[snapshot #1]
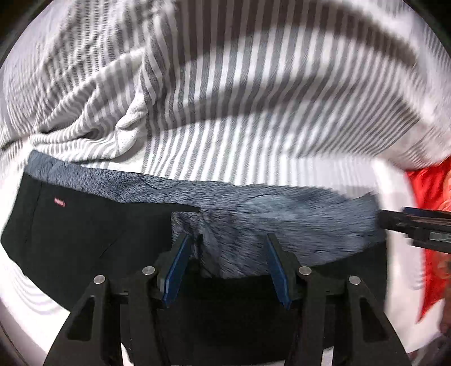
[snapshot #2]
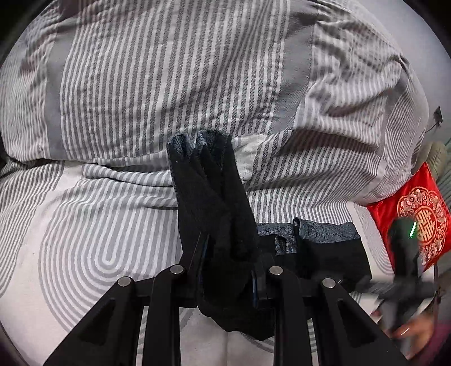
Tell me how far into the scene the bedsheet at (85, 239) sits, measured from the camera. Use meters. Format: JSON {"value_m": 0.213}
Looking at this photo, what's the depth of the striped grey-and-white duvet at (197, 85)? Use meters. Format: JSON {"value_m": 0.232}
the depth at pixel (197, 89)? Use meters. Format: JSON {"value_m": 0.237}
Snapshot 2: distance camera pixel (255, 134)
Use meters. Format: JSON {"value_m": 0.320}
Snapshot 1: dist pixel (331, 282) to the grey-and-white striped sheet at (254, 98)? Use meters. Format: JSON {"value_m": 0.182}
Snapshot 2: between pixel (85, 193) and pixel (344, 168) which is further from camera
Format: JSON {"value": "pixel (344, 168)"}
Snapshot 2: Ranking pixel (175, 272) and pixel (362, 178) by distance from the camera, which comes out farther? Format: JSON {"value": "pixel (362, 178)"}
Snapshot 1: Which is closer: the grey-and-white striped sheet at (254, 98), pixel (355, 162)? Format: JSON {"value": "grey-and-white striped sheet at (254, 98)"}
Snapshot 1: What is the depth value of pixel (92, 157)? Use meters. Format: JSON {"value_m": 0.191}
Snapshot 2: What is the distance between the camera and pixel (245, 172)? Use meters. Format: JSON {"value_m": 0.330}
